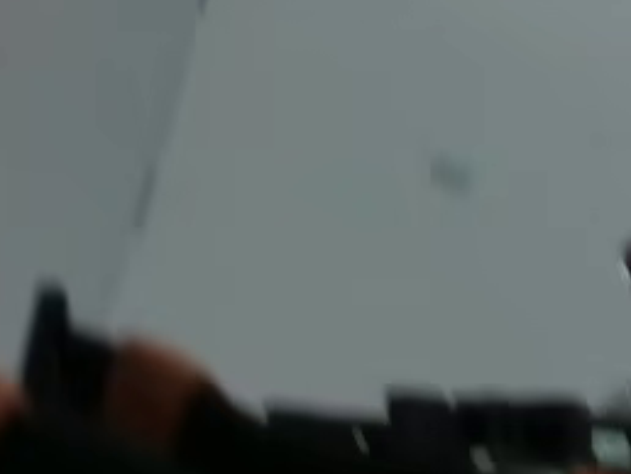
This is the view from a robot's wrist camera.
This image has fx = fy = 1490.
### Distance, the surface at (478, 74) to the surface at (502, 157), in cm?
5.7 centimeters

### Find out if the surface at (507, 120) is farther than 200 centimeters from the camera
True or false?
False

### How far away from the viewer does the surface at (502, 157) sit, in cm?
About 96.7 centimeters from the camera.

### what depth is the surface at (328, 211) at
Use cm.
The depth is 99.3 centimeters.

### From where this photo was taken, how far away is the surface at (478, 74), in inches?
The camera is 38.2 inches from the surface at (478, 74).

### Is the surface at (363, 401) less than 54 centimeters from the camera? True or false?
False

